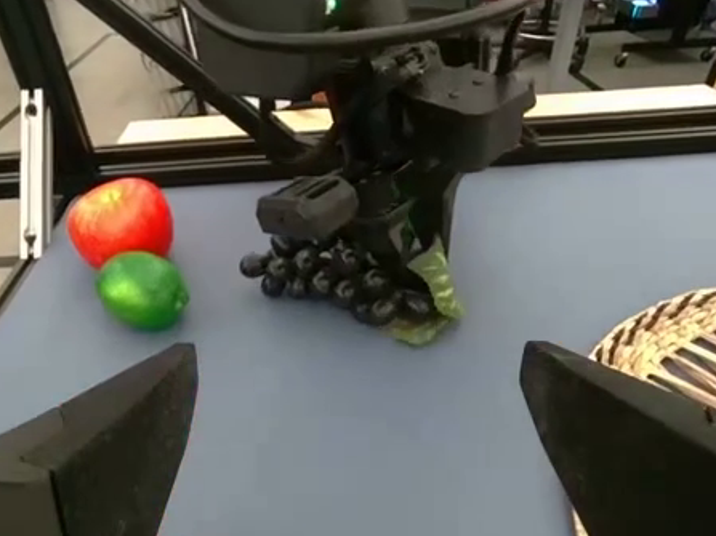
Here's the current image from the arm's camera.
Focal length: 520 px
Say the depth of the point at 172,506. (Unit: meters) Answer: Roughly 0.241 m.
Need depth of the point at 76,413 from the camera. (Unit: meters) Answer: Roughly 0.068 m.
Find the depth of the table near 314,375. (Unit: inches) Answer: Roughly 12.1 in.
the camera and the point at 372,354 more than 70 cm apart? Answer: No.
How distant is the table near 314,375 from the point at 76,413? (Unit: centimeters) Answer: Roughly 24.4 cm.
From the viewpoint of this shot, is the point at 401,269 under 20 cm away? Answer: No.
